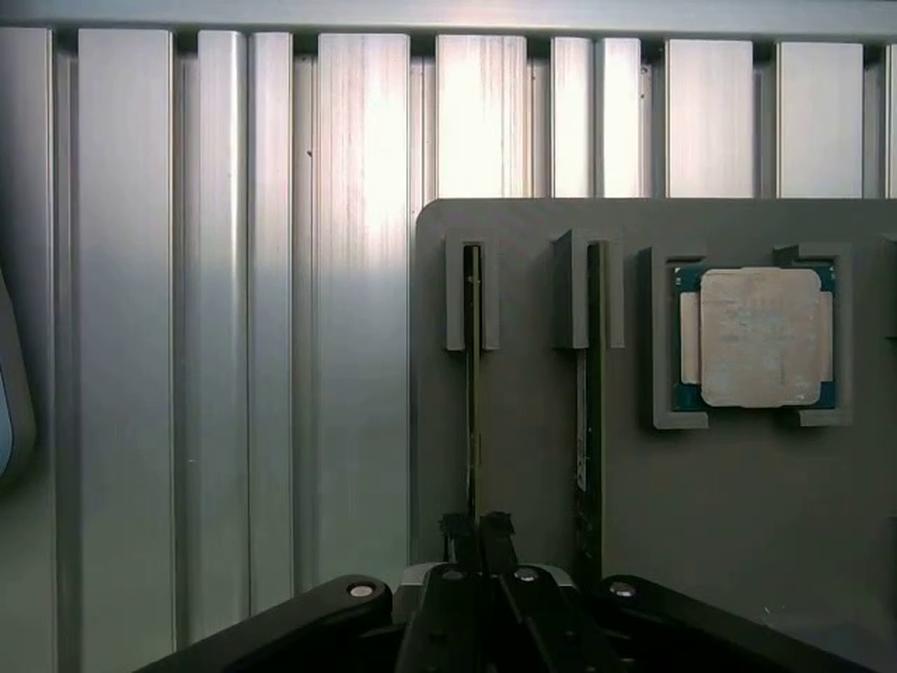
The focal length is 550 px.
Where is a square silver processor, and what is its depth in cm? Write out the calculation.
Pixel: (764, 347)
Endpoints: (765, 268), (765, 407)
Apparent span = 407 - 268 = 139 px
Actual span ≈ 4.3 cm
Distance = focal length × actual span / apparent span = 550 × 4.3 / 139 = 17.0 cm
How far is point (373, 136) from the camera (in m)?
0.187
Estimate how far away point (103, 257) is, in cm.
18.3
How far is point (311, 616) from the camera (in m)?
0.090
